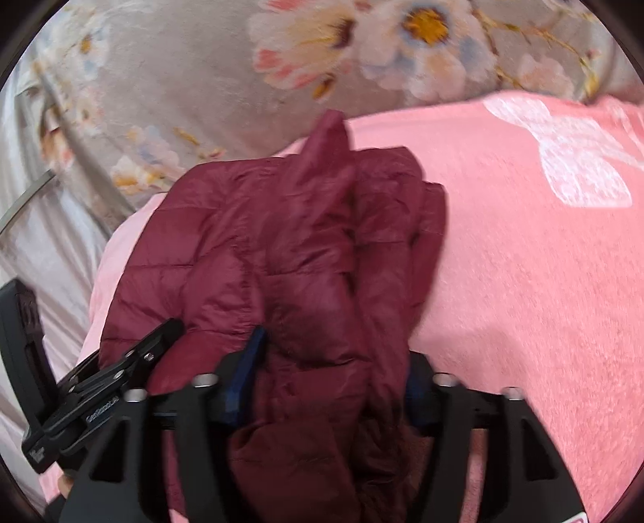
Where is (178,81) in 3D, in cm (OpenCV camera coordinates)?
(-25.2, -32.8, 28.5)

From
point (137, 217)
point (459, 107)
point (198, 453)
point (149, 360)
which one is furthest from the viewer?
point (137, 217)

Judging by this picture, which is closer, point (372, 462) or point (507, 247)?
point (372, 462)

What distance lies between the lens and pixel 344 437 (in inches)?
3.02

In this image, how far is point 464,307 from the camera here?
0.129 m

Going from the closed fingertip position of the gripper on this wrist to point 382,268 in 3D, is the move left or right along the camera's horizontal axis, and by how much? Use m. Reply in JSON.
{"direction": "right", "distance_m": 0.027}

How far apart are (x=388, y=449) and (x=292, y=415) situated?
42mm

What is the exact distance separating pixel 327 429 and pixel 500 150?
0.924 feet

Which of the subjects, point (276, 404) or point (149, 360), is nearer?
point (276, 404)

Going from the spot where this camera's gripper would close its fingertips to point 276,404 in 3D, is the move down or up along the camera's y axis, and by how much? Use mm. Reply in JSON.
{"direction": "down", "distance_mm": 19}

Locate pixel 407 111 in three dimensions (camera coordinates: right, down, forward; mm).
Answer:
(135, -255, 327)

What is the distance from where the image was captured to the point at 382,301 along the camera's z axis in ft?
0.351

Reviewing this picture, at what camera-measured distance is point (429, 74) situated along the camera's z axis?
0.270 metres

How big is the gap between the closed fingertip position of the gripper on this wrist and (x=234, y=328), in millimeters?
51

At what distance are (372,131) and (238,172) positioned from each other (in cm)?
21.4

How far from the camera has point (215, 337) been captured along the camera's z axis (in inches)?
5.12

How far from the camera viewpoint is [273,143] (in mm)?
422

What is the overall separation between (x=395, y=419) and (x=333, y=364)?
34 mm

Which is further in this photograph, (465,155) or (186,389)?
(465,155)

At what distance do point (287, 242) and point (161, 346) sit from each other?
108mm

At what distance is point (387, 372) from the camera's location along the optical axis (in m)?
0.089

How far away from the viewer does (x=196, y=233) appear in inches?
6.57

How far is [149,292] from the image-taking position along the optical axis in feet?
0.499

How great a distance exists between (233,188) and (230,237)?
5.6 centimetres

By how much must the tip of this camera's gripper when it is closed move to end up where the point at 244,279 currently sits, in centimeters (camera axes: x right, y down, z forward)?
(-4.7, -3.1, 0.9)

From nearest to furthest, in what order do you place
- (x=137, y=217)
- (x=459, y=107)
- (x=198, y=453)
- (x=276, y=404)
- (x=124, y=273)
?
(x=198, y=453), (x=276, y=404), (x=124, y=273), (x=459, y=107), (x=137, y=217)

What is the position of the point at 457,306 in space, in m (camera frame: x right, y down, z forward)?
(0.079, 0.022, 0.132)
